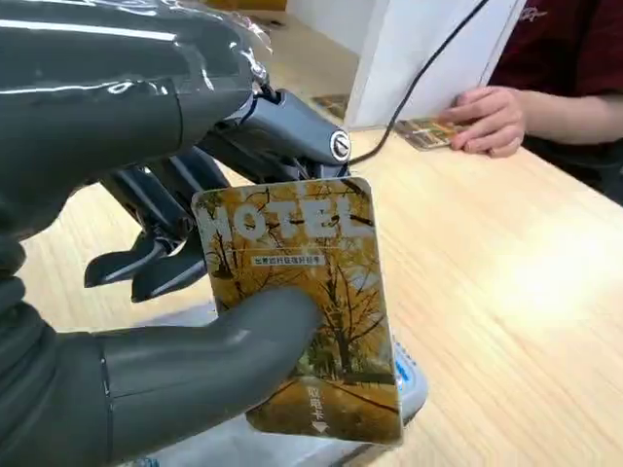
**Relative to the camera, is the point at (x=306, y=447) farther off than the point at (x=511, y=102)?
1. No 2. Yes**
1. No

**What's the depth to the point at (x=614, y=103)?
1. 2403mm 2. 266mm 3. 554mm 4. 1154mm**
3. 554mm

**Please report the distance between the lens and the point at (x=620, y=71).
1. 313mm 2. 944mm 3. 544mm**
3. 544mm

